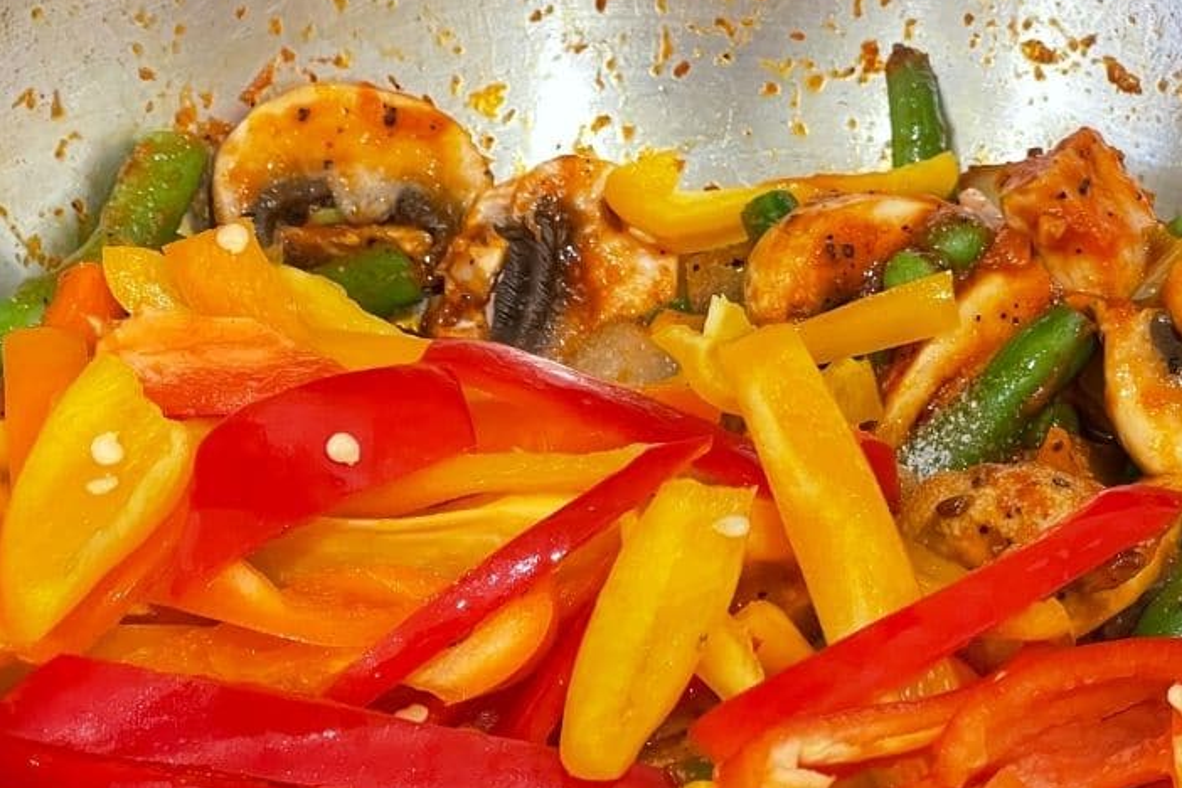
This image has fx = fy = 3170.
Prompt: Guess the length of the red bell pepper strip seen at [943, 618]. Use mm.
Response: 72

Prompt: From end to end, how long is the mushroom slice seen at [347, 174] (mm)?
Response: 48

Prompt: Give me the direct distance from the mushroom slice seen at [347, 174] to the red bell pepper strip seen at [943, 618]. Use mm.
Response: 170

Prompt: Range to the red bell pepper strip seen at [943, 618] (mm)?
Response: 423

